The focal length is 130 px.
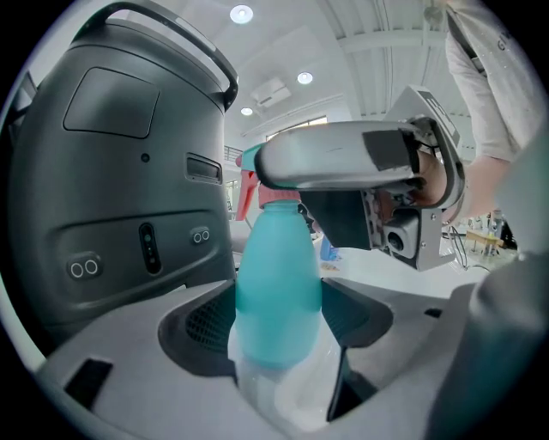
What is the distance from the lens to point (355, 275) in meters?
0.24

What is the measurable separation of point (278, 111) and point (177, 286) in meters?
6.34

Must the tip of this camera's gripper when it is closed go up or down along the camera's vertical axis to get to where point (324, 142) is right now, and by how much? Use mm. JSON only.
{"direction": "up", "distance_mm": 82}

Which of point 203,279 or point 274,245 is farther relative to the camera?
point 203,279

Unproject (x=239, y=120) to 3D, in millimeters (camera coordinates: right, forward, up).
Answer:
(-1684, 5066, 4530)

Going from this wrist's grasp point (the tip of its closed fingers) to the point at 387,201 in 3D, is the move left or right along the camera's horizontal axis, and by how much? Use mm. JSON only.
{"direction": "right", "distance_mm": 93}

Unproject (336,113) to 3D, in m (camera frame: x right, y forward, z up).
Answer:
(2.174, 3.636, 3.779)

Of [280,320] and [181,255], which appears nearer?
[280,320]

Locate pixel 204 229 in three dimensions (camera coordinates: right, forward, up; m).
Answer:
(-0.170, 0.285, -0.026)

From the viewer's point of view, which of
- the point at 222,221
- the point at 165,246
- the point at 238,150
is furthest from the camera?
the point at 238,150

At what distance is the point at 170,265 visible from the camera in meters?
0.20

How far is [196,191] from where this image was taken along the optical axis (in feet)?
0.86

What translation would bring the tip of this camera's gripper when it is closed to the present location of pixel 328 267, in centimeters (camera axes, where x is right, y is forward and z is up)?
(10.7, 15.5, -5.6)

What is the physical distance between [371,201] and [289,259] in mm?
98

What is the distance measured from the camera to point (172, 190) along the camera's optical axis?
0.21 meters

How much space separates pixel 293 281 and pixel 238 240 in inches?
23.08

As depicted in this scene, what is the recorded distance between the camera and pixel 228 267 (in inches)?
14.28

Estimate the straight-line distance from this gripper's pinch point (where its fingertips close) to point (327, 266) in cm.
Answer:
19.9

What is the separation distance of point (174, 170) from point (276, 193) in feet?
0.81

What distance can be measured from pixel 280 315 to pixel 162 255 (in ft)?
0.80

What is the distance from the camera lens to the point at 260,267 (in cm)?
7.4

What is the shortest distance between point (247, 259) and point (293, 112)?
608.9 centimetres

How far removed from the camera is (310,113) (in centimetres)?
416.3

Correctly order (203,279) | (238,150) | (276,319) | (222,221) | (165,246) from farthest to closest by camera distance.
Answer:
(238,150), (222,221), (203,279), (165,246), (276,319)

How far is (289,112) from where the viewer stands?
4278 millimetres

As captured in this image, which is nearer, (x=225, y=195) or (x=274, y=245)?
(x=274, y=245)

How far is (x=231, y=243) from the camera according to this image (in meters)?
0.41
